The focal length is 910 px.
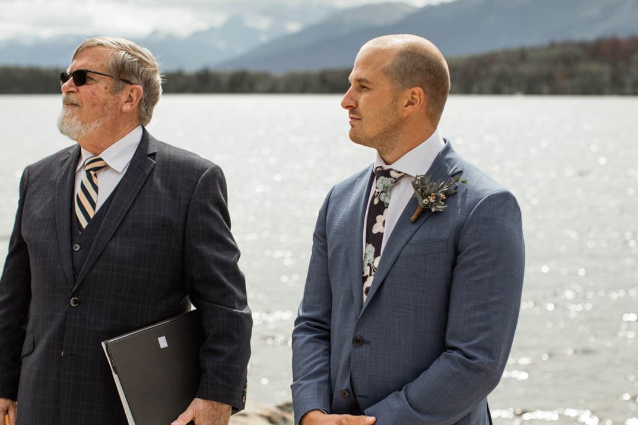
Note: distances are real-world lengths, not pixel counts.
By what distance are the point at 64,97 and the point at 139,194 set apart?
45 cm

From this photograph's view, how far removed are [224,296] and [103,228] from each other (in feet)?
1.58

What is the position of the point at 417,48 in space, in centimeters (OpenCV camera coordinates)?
(30, -51, 281)

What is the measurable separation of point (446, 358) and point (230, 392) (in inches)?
33.9

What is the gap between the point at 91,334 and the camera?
3132mm

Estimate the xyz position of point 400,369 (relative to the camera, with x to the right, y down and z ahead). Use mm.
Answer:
(249, 478, 2770)

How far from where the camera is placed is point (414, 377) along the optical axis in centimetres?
277

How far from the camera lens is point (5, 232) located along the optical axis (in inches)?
1204

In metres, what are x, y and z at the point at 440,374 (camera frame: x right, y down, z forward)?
(0.35, 0.47, 2.63)

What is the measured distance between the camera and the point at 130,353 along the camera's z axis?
3.02 m

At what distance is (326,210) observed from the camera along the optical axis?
122 inches

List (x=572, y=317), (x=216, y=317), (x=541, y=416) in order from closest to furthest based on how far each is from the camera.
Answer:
(x=216, y=317), (x=541, y=416), (x=572, y=317)

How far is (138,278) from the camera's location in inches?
124

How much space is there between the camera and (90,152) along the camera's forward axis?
3.36m

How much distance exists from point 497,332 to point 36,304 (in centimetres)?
164

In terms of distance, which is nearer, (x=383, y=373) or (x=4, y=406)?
(x=383, y=373)

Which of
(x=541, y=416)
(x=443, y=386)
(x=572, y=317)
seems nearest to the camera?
(x=443, y=386)

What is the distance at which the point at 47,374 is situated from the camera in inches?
124

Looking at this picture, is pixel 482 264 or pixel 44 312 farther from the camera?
pixel 44 312

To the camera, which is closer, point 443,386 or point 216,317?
point 443,386

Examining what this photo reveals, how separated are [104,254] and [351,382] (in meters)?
0.97

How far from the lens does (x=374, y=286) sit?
2.78m

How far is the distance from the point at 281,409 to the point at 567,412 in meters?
4.47
